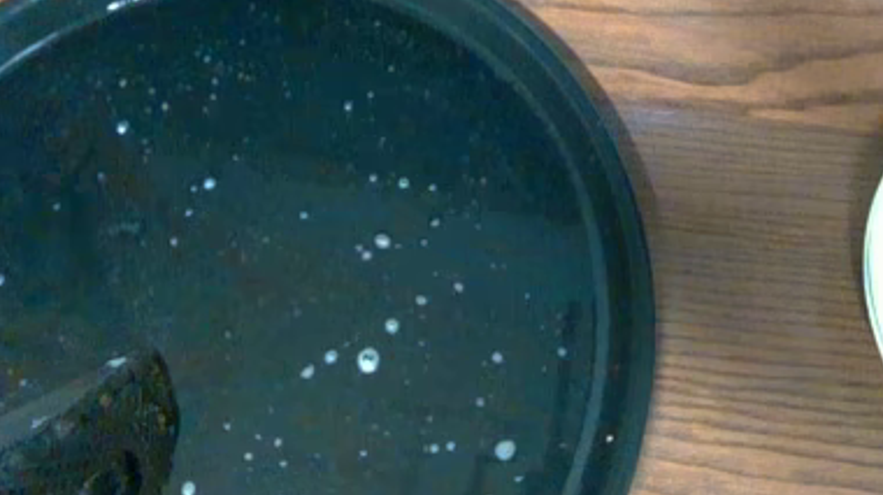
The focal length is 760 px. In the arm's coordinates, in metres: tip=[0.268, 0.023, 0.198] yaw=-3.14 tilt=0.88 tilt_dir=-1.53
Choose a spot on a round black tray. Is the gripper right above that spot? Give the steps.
Round black tray: at (256, 96)
Going straight down, the gripper lands at: (560, 475)
Error right in the picture ~ -0.136 m
Error up in the picture ~ 0.156 m
Picture right, in the arm's axes = (cos(yaw), sin(yaw)) = (cos(-3.14), sin(-3.14)) = (-1.000, -0.002)
Picture up, in the arm's axes = (-sin(yaw), cos(yaw)) = (0.002, -1.000)
Move = error right * picture right + error up * picture up = -0.136 * (-1.000, -0.002) + 0.156 * (0.002, -1.000) = (0.136, -0.156) m
Target = tip + move = (0.268, 0.023) + (0.136, -0.156) = (0.404, -0.133) m
Distance to move = sqrt(0.136**2 + (-0.156)**2) = 0.207 m
Lined up (within 0.02 m)? 0.207 >= 0.02, so no
